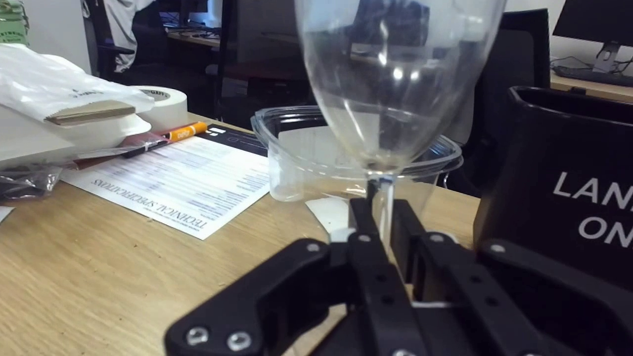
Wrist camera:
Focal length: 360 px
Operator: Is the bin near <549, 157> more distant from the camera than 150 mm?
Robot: yes
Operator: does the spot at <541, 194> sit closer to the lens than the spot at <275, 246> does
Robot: yes
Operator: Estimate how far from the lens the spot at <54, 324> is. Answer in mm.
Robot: 255 mm
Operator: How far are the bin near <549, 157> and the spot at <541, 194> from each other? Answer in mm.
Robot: 30 mm
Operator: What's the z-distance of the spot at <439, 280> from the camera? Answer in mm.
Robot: 107 mm
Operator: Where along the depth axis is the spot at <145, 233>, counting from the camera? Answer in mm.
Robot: 358 mm
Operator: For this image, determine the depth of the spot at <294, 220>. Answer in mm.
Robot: 412 mm
